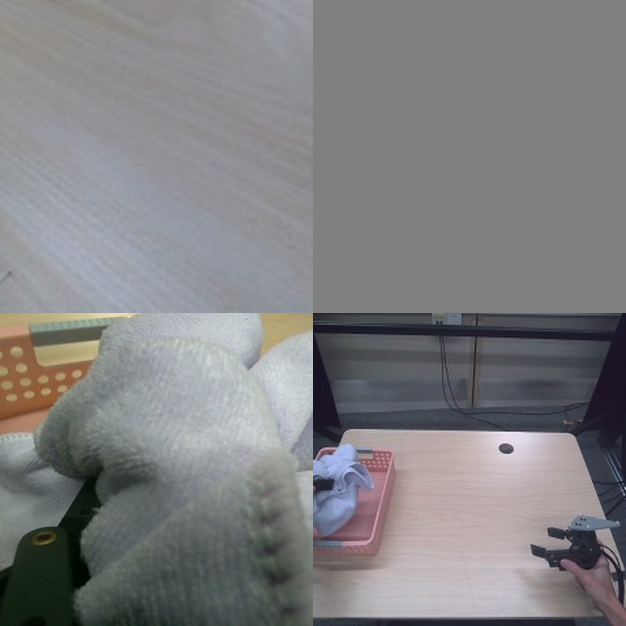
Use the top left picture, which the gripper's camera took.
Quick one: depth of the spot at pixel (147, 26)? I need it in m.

Around 0.236 m.

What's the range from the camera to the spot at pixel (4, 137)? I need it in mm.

215 mm from the camera.

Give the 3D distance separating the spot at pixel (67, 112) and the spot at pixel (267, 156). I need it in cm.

Looks like 7.4 cm.

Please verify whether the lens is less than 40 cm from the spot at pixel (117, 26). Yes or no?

yes

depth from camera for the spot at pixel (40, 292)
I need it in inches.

Estimated at 6.8 in.

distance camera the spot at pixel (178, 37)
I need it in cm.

It's 22.8 cm away.

